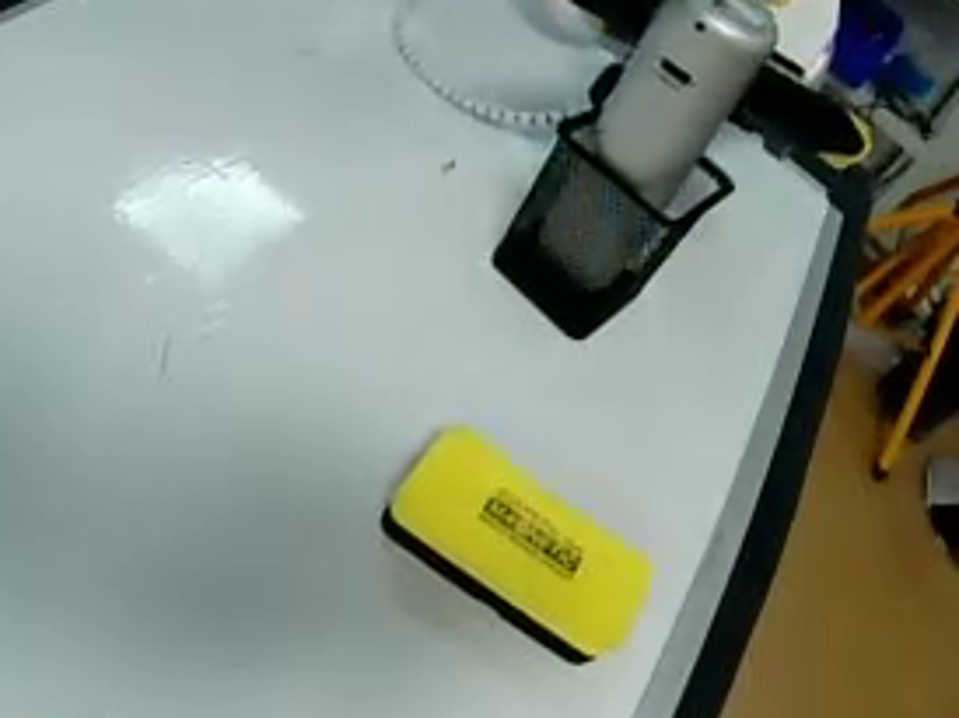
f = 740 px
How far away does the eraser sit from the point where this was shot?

around 294 mm

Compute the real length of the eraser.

around 111 mm

